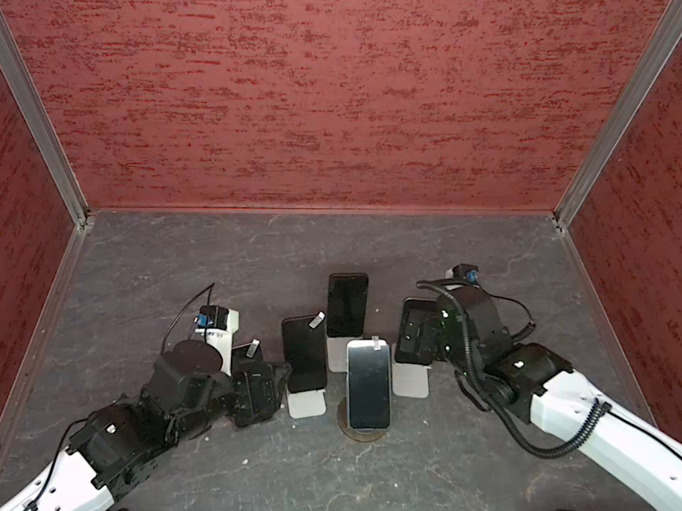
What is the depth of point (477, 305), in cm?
61.5
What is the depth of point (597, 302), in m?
1.140
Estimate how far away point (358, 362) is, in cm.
85.2
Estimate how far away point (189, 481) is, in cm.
84.3
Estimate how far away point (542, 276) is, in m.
1.117
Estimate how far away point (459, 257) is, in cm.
116.0
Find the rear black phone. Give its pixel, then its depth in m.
(346, 291), 1.073 m
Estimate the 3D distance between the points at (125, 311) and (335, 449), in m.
0.510
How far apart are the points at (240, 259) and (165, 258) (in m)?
0.169
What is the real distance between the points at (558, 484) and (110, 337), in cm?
86.1
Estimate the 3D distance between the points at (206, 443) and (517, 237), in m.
0.835
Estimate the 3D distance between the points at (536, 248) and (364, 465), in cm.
66.1
